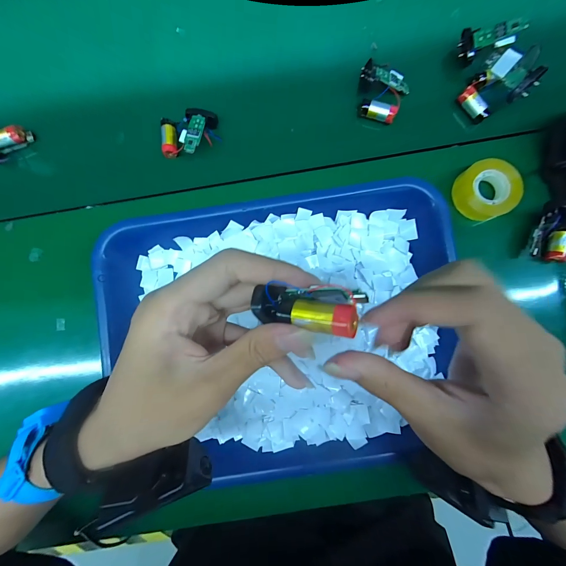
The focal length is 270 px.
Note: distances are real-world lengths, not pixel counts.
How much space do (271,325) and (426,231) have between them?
20.6 centimetres

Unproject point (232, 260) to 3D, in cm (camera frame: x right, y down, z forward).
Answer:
(-2.4, -1.1, 12.7)

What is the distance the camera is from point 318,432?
24.9 cm

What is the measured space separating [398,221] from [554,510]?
0.767 feet

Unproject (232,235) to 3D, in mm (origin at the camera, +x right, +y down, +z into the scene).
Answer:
(-50, -46, 261)

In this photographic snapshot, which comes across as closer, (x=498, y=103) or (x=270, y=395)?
(x=270, y=395)

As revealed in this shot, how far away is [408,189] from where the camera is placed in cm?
24.9

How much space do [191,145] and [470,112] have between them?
293mm

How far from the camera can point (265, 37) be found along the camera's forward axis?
11.82 inches

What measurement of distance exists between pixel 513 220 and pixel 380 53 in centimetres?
23.3

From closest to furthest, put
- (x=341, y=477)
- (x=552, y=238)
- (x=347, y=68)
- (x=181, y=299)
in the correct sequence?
(x=181, y=299) < (x=341, y=477) < (x=552, y=238) < (x=347, y=68)

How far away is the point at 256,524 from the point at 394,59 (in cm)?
54.4

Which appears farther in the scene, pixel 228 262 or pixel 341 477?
pixel 341 477

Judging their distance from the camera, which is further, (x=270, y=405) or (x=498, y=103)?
(x=498, y=103)

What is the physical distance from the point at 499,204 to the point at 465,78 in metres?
0.146

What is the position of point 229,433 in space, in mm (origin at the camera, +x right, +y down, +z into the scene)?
(-52, 148, 261)

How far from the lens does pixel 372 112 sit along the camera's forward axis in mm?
282

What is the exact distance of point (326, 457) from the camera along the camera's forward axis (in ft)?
0.794

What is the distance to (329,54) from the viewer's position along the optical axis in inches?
11.79

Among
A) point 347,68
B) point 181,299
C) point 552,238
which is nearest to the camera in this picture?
point 181,299

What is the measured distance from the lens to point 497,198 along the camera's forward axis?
0.889 ft

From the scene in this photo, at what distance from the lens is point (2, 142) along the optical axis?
0.283 m

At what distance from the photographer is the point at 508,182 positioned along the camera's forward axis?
260 millimetres
